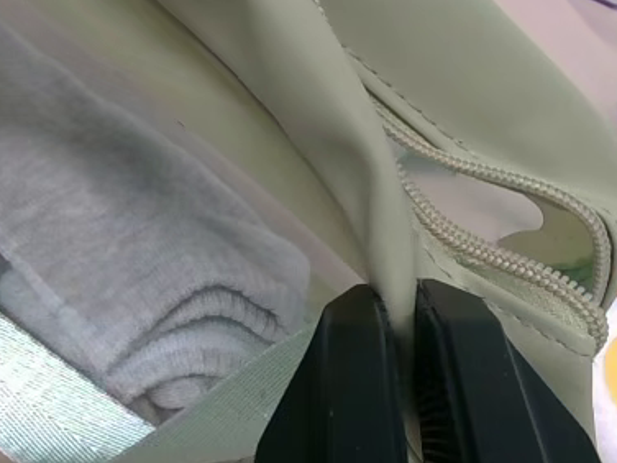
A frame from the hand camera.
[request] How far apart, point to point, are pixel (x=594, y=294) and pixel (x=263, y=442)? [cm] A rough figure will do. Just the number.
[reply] 8
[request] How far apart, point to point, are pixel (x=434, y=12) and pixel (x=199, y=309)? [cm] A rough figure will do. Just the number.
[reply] 9
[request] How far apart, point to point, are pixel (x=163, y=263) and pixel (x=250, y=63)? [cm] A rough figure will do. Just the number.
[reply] 8
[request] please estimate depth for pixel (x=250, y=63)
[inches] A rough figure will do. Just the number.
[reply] 4
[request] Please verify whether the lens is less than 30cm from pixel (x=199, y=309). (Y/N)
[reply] Y.
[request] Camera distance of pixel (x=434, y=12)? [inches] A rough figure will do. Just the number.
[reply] 5
